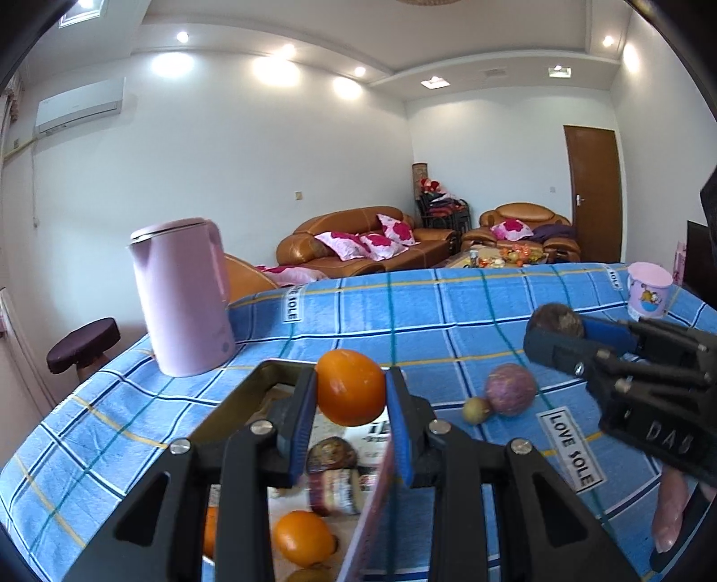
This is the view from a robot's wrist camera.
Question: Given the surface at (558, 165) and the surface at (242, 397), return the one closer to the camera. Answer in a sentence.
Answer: Pretty sure it's the surface at (242, 397).

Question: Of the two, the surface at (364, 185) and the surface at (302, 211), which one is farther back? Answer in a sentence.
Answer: The surface at (364, 185) is more distant.

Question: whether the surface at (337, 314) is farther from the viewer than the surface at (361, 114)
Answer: No.

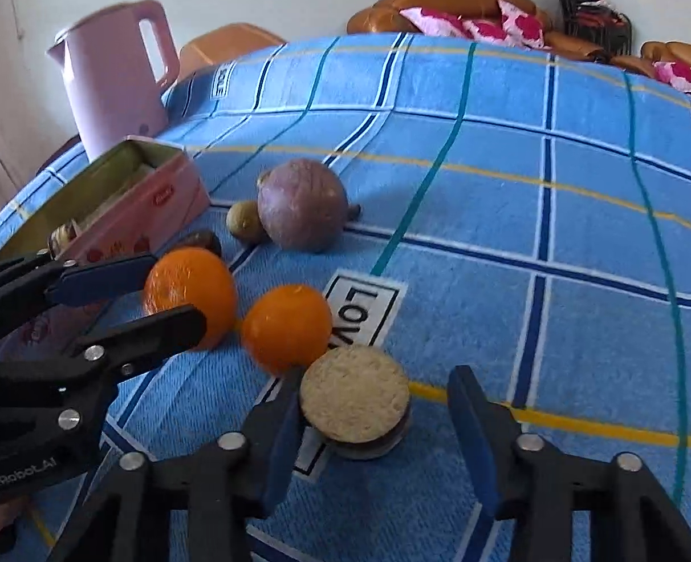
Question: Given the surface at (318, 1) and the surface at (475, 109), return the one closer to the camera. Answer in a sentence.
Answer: Pretty sure it's the surface at (475, 109).

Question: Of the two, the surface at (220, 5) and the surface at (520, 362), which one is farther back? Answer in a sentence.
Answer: The surface at (220, 5) is more distant.

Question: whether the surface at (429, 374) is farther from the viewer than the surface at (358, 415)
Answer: Yes.

